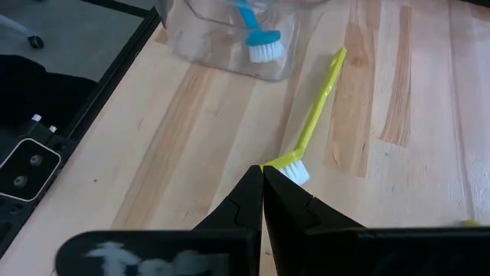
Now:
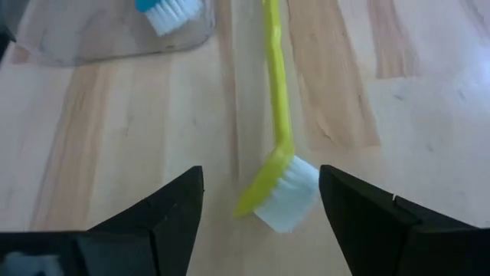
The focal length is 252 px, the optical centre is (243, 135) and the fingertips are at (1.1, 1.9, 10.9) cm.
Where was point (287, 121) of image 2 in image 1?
[307, 140]
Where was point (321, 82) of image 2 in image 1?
[343, 127]
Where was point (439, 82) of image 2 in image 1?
[416, 156]
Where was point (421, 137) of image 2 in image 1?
[391, 183]
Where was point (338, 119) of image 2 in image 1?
[345, 154]
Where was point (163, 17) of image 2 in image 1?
[259, 54]
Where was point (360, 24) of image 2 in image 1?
[383, 99]
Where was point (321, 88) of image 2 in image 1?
[342, 131]
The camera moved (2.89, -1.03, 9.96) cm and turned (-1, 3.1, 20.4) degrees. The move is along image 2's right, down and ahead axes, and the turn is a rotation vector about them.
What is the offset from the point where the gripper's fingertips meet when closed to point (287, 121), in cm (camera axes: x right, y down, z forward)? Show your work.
In image 1: (307, 140)
Lens distortion: small, but there's too little parallax to triangulate reliably
Depth ≈ 15.6 cm
Right of the camera = (x - centre x) × depth / focal length = (287 - 243) × 15.6 / 252 = 2.7 cm
Down from the camera = (y - centre y) × depth / focal length = (121 - 135) × 15.6 / 252 = -0.9 cm
Offset = (right, down, depth) - fingertips = (2.7, -0.9, 15.6) - (1.1, 1.9, 10.9) = (1.6, -2.8, 4.7) cm
Would the fingertips close on that exact spot? no
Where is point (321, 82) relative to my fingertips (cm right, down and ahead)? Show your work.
In image 1: (343, 127)
Lens distortion: small
Without the rotation = (343, 127) rotated by (1, -3.1, -20.4) degrees = (318, 91)
Disparity in y = 91 - 82 = 9 px, too small to triangulate
Depth ≈ 17.2 cm
Right of the camera = (x - centre x) × depth / focal length = (321 - 243) × 17.2 / 252 = 5.3 cm
Down from the camera = (y - centre y) × depth / focal length = (82 - 135) × 17.2 / 252 = -3.6 cm
Offset = (right, down, depth) - fingertips = (5.3, -3.6, 17.2) - (1.1, 1.9, 10.9) = (4.2, -5.5, 6.3) cm
Would the fingertips close on that exact spot? no
